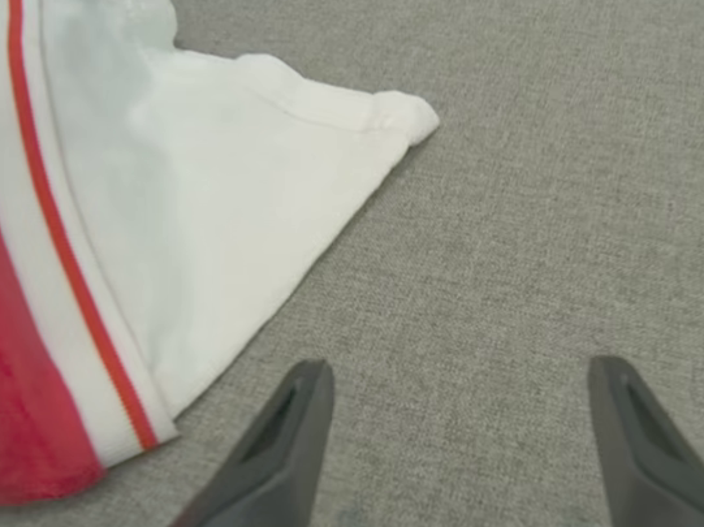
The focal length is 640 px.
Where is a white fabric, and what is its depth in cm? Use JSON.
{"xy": [230, 155], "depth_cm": 19.4}
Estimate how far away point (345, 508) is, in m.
0.14
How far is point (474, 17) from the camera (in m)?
0.25
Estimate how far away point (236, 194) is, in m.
0.18
